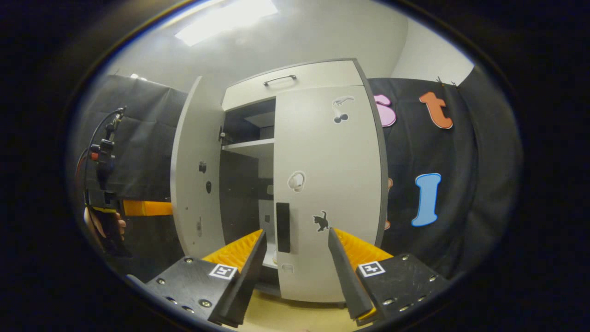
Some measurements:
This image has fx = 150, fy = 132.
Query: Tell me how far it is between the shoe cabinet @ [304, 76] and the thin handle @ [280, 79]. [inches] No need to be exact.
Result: ~3 in.
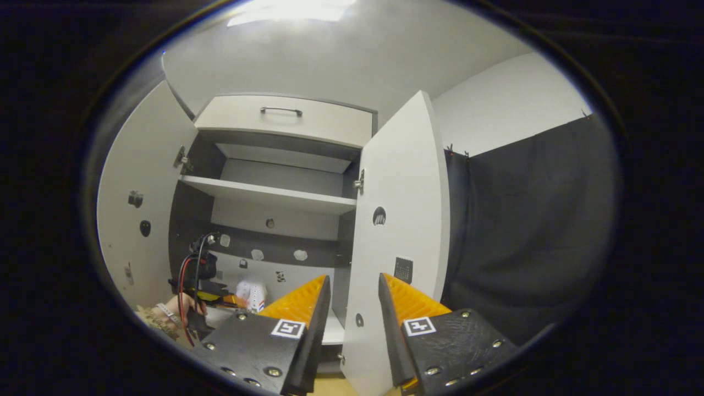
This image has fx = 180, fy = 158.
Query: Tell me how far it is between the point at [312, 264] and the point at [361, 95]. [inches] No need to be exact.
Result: ~77 in.
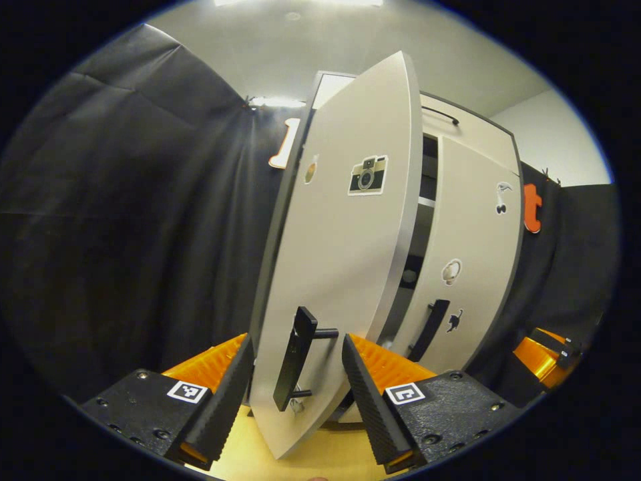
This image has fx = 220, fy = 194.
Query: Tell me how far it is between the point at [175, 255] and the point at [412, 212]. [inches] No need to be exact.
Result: ~26 in.
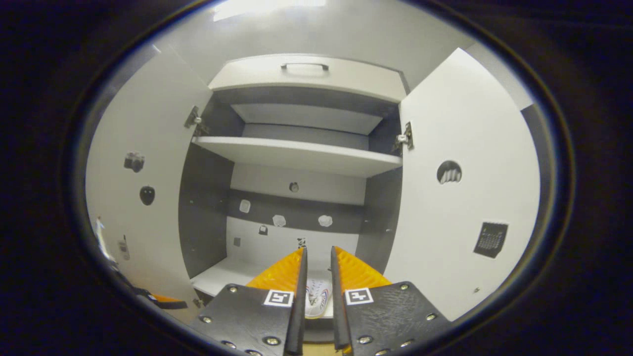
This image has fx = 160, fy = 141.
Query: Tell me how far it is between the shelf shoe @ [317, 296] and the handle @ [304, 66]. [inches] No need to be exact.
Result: ~28 in.
